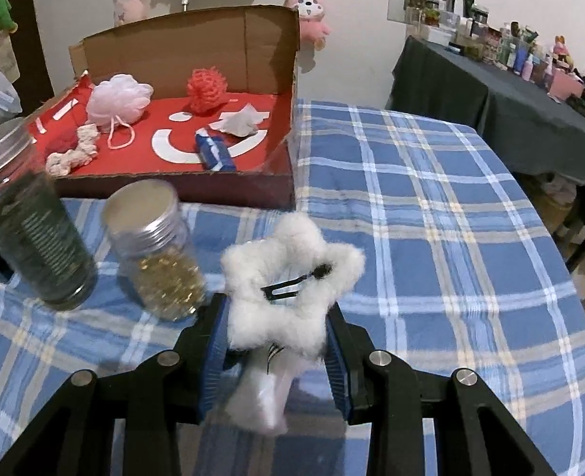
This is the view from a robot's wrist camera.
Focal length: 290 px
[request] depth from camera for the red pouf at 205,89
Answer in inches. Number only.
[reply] 12.7
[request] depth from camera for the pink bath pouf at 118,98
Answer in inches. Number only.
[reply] 11.6
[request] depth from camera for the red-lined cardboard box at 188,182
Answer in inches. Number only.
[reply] 8.2
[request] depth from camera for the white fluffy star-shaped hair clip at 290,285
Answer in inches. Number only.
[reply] 4.8
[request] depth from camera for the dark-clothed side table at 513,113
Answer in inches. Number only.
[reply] 19.9
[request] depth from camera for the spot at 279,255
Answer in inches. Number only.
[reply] 4.9
